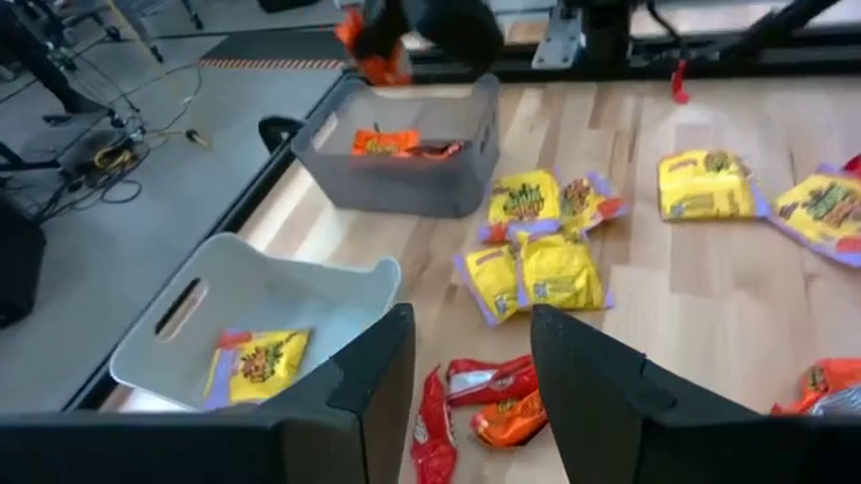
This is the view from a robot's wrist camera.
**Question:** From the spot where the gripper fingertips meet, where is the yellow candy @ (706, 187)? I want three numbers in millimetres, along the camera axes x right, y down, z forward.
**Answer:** (225, -69, 263)

